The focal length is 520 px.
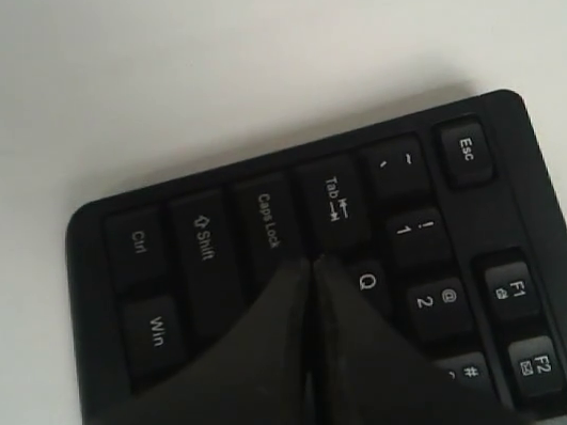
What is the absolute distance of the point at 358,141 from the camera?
14.9cm

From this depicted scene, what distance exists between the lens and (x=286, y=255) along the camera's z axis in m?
0.146

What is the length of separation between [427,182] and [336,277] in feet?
0.172

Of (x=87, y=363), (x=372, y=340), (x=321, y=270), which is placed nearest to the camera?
(x=372, y=340)

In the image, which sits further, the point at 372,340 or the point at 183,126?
the point at 183,126

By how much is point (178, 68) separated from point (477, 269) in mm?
113

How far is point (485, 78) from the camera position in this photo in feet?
0.536

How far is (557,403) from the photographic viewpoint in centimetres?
13.3

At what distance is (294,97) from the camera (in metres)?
0.170

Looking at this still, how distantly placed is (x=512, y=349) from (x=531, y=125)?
0.197 ft

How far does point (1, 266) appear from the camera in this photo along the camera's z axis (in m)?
0.175

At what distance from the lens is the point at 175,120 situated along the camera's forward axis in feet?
0.569

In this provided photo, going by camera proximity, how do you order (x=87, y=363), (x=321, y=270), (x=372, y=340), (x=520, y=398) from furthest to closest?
(x=87, y=363)
(x=520, y=398)
(x=321, y=270)
(x=372, y=340)

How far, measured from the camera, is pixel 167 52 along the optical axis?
0.176m

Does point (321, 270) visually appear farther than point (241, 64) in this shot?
No

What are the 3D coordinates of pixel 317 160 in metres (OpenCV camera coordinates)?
(0.010, -0.015, 0.148)

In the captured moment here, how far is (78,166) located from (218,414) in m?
0.137

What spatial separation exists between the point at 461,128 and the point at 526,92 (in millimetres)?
36

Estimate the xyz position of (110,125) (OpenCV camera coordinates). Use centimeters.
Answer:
(-5.7, -2.9, 17.6)

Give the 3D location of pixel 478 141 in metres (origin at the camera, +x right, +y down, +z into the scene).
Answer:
(0.054, -0.019, 0.142)

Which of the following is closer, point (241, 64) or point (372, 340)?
point (372, 340)

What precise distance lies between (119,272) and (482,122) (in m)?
0.110

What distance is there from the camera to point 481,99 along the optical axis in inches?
5.70
